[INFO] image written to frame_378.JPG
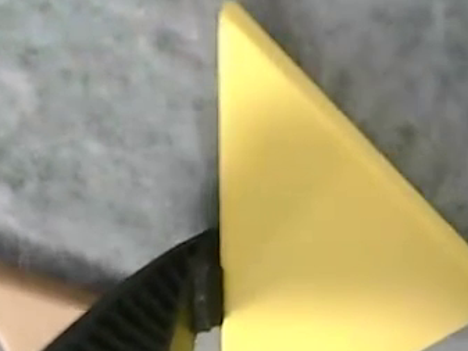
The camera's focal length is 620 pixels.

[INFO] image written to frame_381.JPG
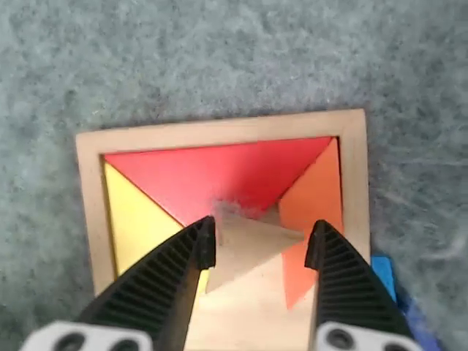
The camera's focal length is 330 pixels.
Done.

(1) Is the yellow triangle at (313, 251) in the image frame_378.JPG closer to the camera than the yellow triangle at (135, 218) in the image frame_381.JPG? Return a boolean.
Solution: true
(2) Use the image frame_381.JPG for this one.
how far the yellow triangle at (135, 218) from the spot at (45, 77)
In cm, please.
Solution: 7.9cm
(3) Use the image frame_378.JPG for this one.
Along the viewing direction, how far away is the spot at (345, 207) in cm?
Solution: 10.3cm
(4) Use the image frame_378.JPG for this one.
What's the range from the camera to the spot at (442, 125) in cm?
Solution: 9.6cm
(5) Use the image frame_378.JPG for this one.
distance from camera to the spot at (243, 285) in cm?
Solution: 11.4cm
